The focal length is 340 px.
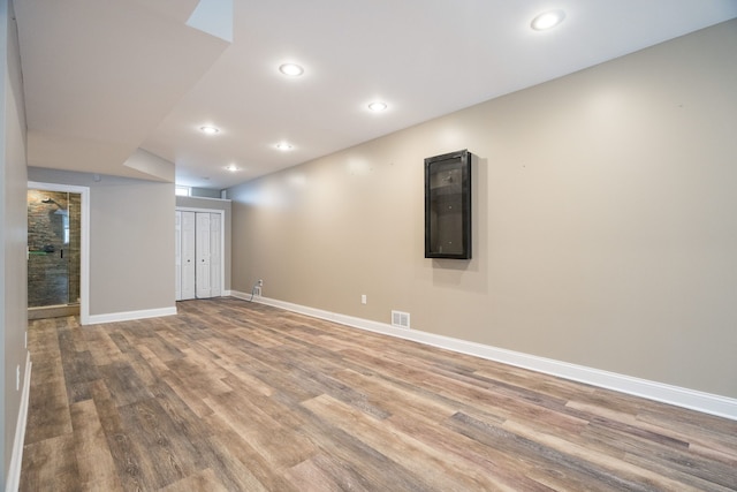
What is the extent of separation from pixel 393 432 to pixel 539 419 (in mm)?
1020

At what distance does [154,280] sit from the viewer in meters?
5.86

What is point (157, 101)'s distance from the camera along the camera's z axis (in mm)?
2746

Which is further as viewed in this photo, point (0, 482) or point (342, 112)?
point (342, 112)

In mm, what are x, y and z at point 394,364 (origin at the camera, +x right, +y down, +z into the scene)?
(260, 1191, 3424)

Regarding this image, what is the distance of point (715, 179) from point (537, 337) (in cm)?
178

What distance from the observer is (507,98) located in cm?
343

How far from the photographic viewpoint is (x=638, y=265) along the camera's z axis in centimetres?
270

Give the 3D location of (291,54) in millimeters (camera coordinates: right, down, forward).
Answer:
(-606, -1512, 2697)

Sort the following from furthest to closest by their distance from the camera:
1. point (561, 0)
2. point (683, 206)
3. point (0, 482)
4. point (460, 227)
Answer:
point (460, 227) > point (683, 206) > point (561, 0) > point (0, 482)

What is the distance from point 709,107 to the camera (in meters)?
2.43

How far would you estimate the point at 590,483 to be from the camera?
5.63 feet

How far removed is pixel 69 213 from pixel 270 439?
672 centimetres

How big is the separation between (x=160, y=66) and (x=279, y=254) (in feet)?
15.4

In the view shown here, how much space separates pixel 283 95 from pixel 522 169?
97.4 inches

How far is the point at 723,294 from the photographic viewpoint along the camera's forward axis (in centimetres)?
238

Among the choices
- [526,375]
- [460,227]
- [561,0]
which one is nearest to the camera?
[561,0]

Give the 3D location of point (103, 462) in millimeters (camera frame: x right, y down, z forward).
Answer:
(-1459, 1190, 1875)

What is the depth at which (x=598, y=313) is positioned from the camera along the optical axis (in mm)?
2889

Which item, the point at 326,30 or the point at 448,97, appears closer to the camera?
the point at 326,30

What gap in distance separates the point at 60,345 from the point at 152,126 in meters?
3.02

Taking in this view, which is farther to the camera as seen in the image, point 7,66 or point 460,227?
point 460,227

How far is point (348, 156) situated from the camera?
5.22 metres
